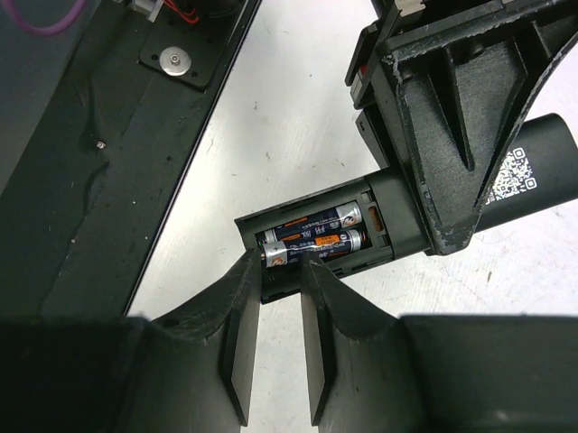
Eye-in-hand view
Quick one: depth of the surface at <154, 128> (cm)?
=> 33.9
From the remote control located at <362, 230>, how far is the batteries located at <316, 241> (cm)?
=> 2.1
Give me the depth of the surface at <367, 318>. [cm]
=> 7.9
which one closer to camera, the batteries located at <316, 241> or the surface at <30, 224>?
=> batteries located at <316, 241>
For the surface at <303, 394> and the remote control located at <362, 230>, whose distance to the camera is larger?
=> surface at <303, 394>
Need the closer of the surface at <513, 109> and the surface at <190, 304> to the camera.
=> surface at <190, 304>
